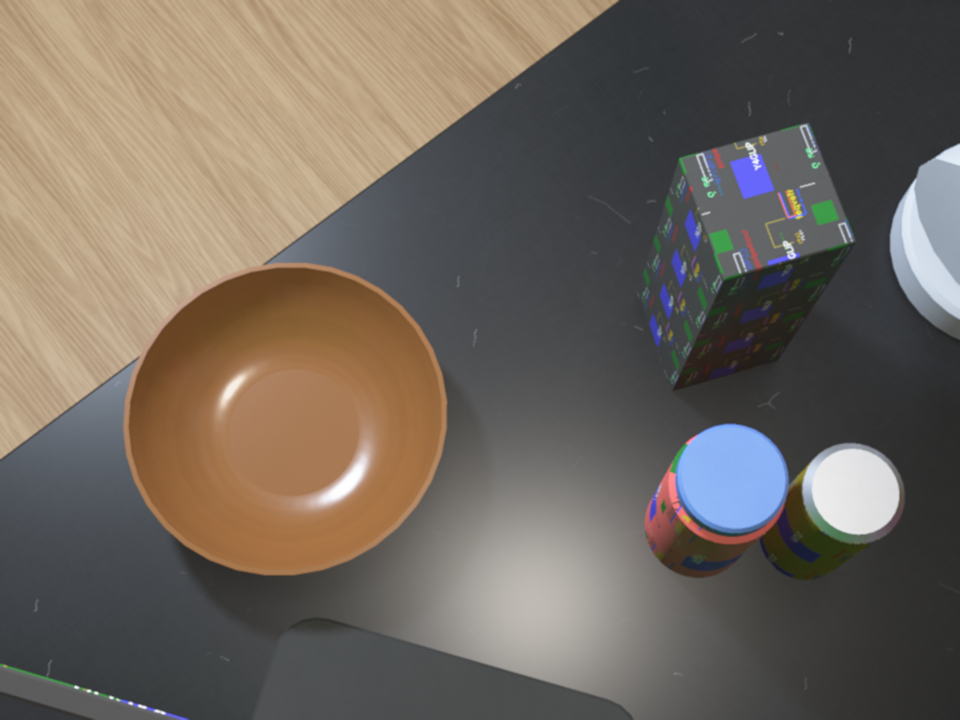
[request] In this image, is the box near (741, 254) over 1700 millimeters away from the camera?
[reply] no
[request] The can near (834, 511) — depth in millimeters? Number only.
[reply] 778
[request] distance camera the jar near (716, 500)
Use millimeters. Number only.
[reply] 772
[request] Could you tell me how far apart the bowl near (285, 418) and the can near (834, 511) really are in millimeters? Number only.
[reply] 339
[request] Would the bowl near (285, 418) be more than 600 millimeters from the camera in this shot?
[reply] yes
